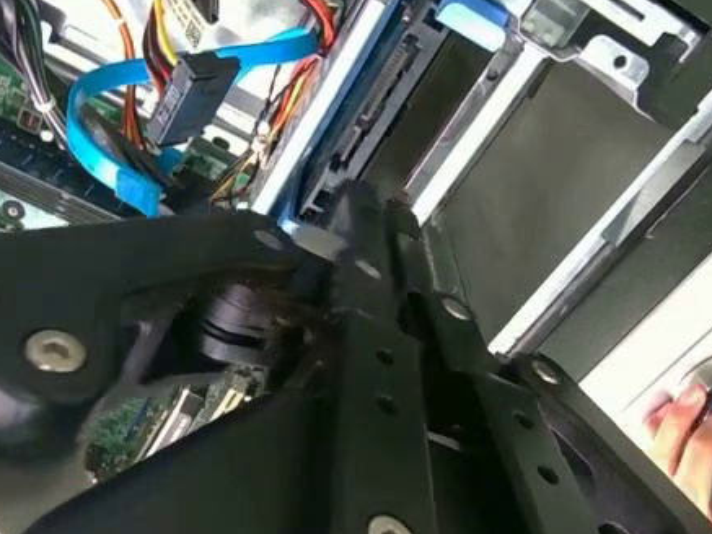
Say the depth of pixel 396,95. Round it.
17 centimeters.

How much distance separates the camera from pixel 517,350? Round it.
19 centimeters.

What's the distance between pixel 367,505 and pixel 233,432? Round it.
2 centimeters.

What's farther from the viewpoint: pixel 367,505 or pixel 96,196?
Pixel 96,196.

